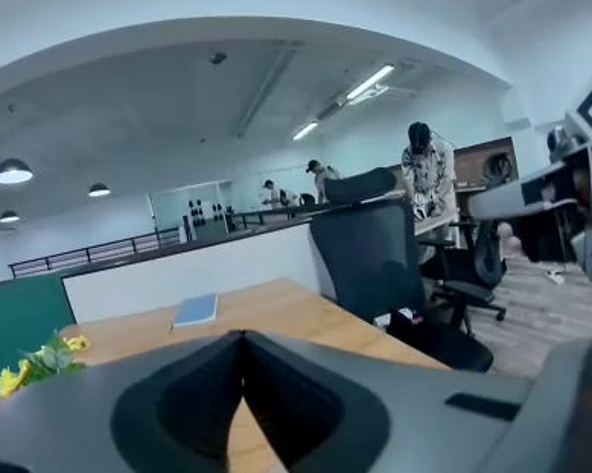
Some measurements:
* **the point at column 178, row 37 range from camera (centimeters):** 86.6
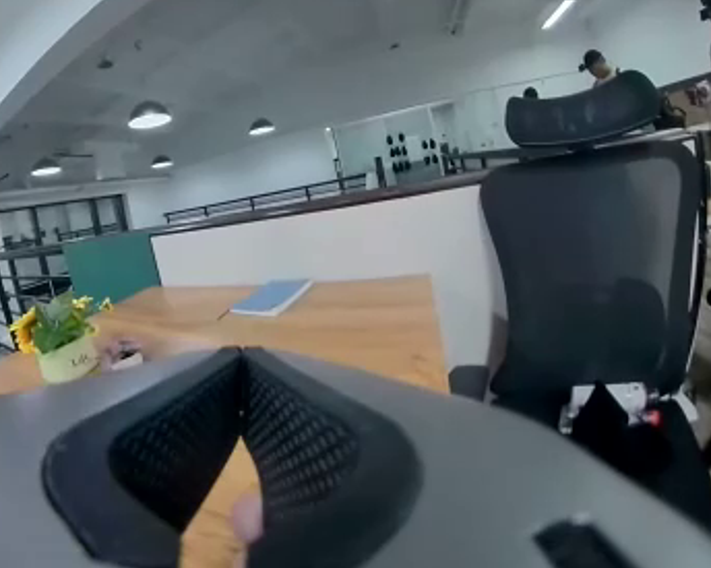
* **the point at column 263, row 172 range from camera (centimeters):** 483.2
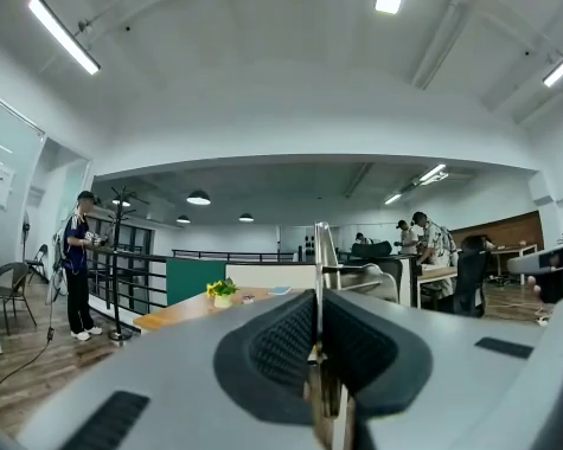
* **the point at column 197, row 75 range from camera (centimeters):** 226.1
